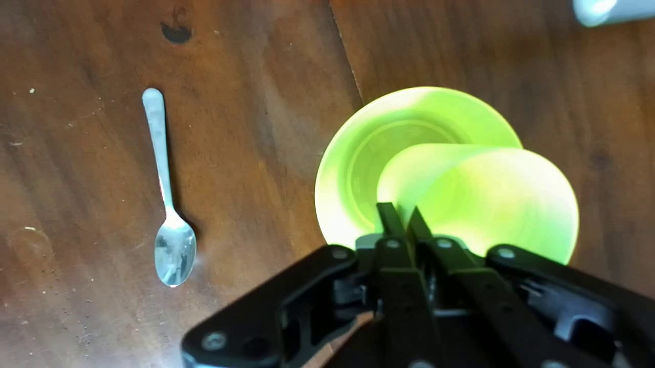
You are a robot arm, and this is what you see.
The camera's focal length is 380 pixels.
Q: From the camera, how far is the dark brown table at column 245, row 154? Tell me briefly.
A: 25.7 cm, roughly.
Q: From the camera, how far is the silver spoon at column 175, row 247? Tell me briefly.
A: 25.7 cm, roughly.
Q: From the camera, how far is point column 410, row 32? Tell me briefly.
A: 23.9 cm, roughly.
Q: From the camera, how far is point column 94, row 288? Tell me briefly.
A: 28.1 cm, roughly.
